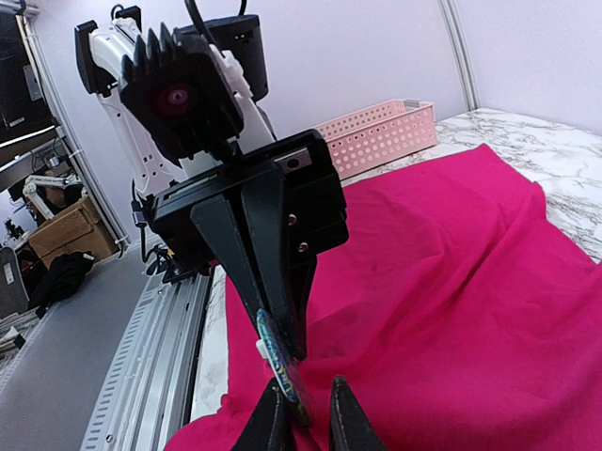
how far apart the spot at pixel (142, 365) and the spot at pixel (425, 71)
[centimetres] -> 86.1 centimetres or so.
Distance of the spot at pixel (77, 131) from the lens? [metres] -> Roughly 0.656 metres.
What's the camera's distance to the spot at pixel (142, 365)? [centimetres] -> It's about 34.2 centimetres away.
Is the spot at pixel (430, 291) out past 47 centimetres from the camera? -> No
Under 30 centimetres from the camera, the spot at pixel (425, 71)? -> No
